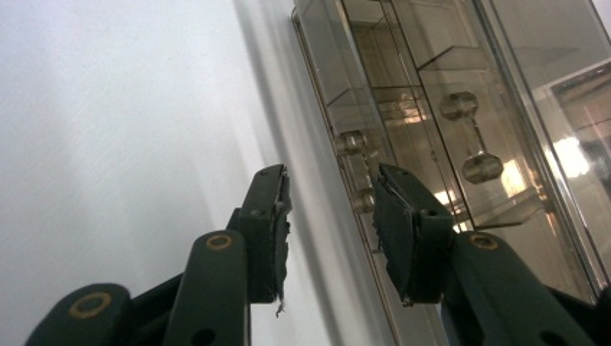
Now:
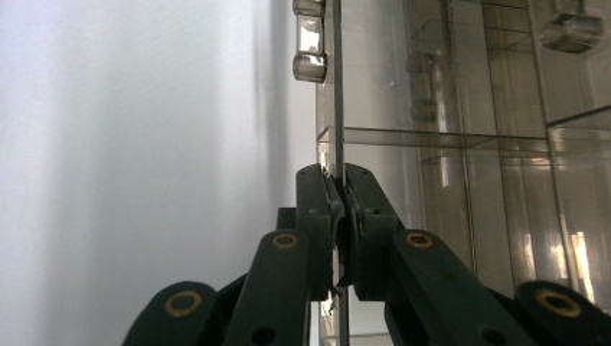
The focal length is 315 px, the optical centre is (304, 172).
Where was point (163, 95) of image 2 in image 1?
[95, 262]
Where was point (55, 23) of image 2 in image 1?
out of view
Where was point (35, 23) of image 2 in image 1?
out of view
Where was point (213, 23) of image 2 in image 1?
[135, 160]
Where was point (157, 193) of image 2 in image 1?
out of view
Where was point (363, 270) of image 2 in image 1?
on the gripper
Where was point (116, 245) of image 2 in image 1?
out of view
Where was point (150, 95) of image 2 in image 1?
[79, 268]
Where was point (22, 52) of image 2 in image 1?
out of view
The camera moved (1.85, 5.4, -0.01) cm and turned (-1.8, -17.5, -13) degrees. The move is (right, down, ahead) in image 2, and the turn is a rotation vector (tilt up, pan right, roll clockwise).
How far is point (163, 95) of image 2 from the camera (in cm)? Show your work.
Same point in image 1: (95, 262)
Lens distortion: small
Corrected for the turn = (95, 262) rotated by (1.8, 17.5, 13) degrees = (202, 208)
Disparity in y = 208 − 95 = 113 px
Pixels from centre = 208 − 172 = 36 px
Depth = (focal length × move down − pixels from centre × move ahead) / disparity = (315 × 5.4 − 36 × (-0.01)) / 113 = (1701 − (-0.36)) / 113 = 1701.36 / 113 = 15.1 cm
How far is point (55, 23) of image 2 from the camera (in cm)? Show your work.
Same point in image 1: out of view, so can't triangulate
Estimated depth ≈ 14.5 cm
